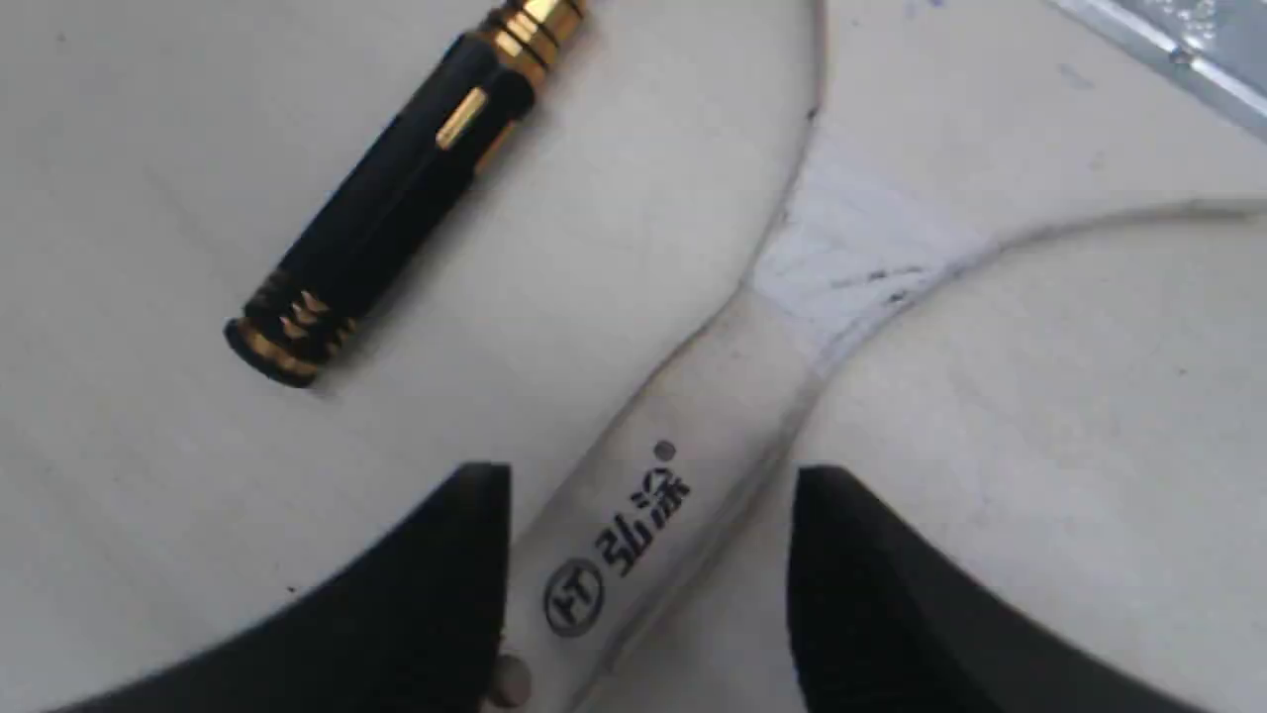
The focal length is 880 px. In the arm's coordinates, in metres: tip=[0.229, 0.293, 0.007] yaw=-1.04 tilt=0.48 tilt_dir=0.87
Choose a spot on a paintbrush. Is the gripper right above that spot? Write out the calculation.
Paintbrush: at (712, 397)
Going straight down, the gripper lands at: (674, 507)
Gap right in the picture ≈ 0.006 m
Gap up in the picture ≈ 0.018 m
Picture right, in the arm's axes = (cos(yaw), sin(yaw)) = (cos(-1.04), sin(-1.04)) = (0.506, -0.862)
Picture up, in the arm's axes = (-sin(yaw), cos(yaw)) = (0.862, 0.506)
Move = gap right · picture right + gap up · picture up = 0.006 · (0.506, -0.862) + 0.018 · (0.862, 0.506) = (0.019, 0.004) m
New position = tip + move = (0.229, 0.293) + (0.019, 0.004) = (0.248, 0.297) m
Length of the move = √(0.019² + 0.004²) = 0.019 m
Lined up (within 0.02 m)? 0.019 < 0.02, so yes
